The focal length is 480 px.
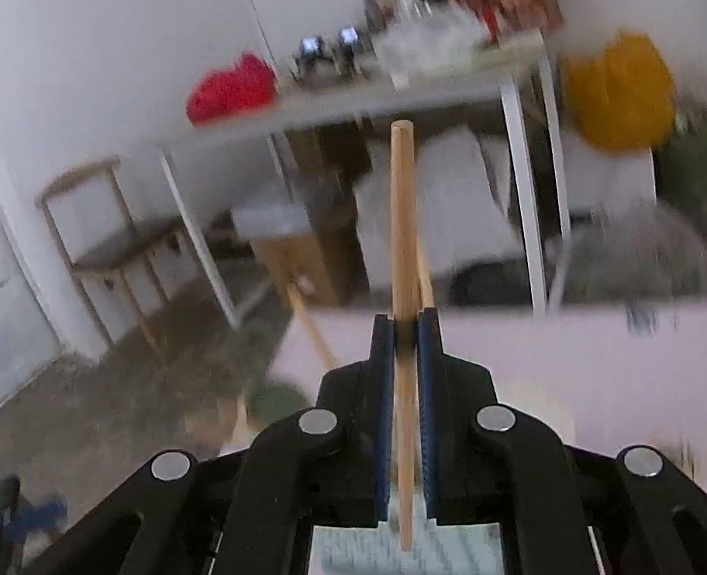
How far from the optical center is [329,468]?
0.079 metres

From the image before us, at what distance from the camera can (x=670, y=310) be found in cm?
45.5

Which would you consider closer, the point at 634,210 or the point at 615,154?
the point at 634,210

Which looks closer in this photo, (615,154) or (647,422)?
(647,422)

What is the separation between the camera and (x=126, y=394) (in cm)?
148.6

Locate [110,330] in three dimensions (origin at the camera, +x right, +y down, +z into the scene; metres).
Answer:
(-0.986, 0.203, 1.760)

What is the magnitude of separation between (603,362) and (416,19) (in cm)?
83.8

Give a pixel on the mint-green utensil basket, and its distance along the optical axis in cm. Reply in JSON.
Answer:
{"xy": [407, 558], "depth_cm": 28.2}

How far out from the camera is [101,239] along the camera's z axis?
5.684 feet

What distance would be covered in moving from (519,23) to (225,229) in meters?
1.478

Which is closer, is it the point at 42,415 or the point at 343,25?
the point at 42,415

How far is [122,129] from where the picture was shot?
177.7 centimetres

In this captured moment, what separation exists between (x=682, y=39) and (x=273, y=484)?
2.133 metres

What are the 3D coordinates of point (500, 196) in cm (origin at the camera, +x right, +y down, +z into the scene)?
(48.7, -29.5, 150.9)

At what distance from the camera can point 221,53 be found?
2191mm

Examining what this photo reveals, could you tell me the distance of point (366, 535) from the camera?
0.910 feet

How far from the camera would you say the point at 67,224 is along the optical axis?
1.598 metres

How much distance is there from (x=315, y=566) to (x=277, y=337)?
124.6 centimetres

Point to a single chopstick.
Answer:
[405,236]

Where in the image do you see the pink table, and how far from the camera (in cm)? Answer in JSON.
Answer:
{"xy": [678, 383], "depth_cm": 37.3}
